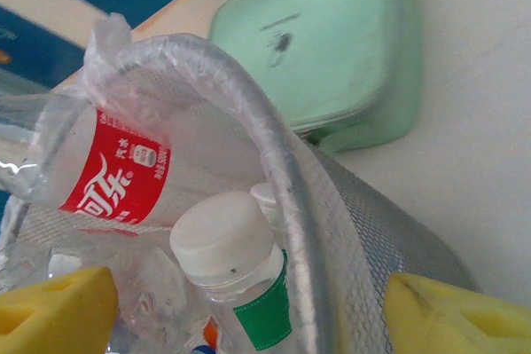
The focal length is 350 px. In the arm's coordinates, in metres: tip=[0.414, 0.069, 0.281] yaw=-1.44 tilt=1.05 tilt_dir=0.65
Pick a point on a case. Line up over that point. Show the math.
Case: pixel (340, 50)
Spot straight below the gripper: (463, 299)
Error right in the image ~ -0.042 m
Error up in the image ~ 0.219 m
Image right, in the arm's axes = (cos(yaw), sin(yaw)) = (cos(-1.44), sin(-1.44)) = (0.130, -0.991)
Image up, in the arm's axes = (-sin(yaw), cos(yaw)) = (0.991, 0.130)
Move = error right * image right + error up * image up = -0.042 * (0.130, -0.991) + 0.219 * (0.991, 0.130) = (0.212, 0.070) m
Goal = tip + move = (0.414, 0.069) + (0.212, 0.070) = (0.626, 0.139) m
Distance to move = sqrt(0.212**2 + 0.070**2) = 0.223 m
Lined up to begin with (within 0.02 m)? 0.223 >= 0.02, so no
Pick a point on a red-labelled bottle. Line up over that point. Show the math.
Red-labelled bottle: pixel (124, 177)
Spot straight below the gripper: (463, 299)
Error right in the image ~ -0.078 m
Error up in the image ~ 0.051 m
Image right, in the arm's axes = (cos(yaw), sin(yaw)) = (cos(-1.44), sin(-1.44)) = (0.130, -0.991)
Image up, in the arm's axes = (-sin(yaw), cos(yaw)) = (0.991, 0.130)
Move = error right * image right + error up * image up = -0.078 * (0.130, -0.991) + 0.051 * (0.991, 0.130) = (0.040, 0.084) m
Goal = tip + move = (0.414, 0.069) + (0.040, 0.084) = (0.454, 0.153) m
Distance to move = sqrt(0.040**2 + 0.084**2) = 0.093 m
Lined up to begin with (within 0.02 m)? 0.093 >= 0.02, so no
